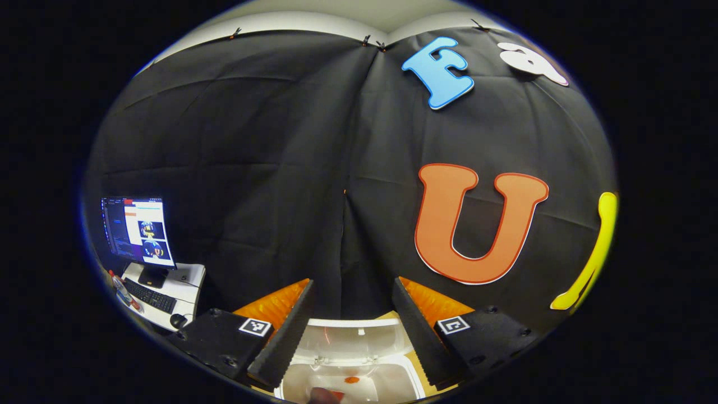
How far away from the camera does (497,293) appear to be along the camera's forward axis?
0.256 meters

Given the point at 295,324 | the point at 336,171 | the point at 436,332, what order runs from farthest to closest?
the point at 336,171
the point at 295,324
the point at 436,332

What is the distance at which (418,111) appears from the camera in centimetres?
42.8

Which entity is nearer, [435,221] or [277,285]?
[435,221]

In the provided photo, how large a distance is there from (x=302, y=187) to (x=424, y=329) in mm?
586

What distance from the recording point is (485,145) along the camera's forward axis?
0.973ft

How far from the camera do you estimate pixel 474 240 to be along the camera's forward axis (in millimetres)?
323

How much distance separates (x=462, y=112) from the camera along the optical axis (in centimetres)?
32.7

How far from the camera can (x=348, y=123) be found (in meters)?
0.581

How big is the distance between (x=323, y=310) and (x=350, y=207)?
21.92 inches

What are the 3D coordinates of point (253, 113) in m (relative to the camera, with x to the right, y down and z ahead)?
(-0.360, -0.367, 0.461)

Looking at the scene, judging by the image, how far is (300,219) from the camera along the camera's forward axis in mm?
613

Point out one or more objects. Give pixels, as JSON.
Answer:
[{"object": "monitor", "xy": [137, 230]}, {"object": "bin", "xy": [353, 380]}]

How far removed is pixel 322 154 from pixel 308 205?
0.208 m

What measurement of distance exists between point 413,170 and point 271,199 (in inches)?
18.54

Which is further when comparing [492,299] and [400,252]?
[400,252]

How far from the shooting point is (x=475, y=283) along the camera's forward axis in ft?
1.005

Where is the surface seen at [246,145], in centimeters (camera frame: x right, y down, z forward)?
(-37.6, -23.9, 48.8)
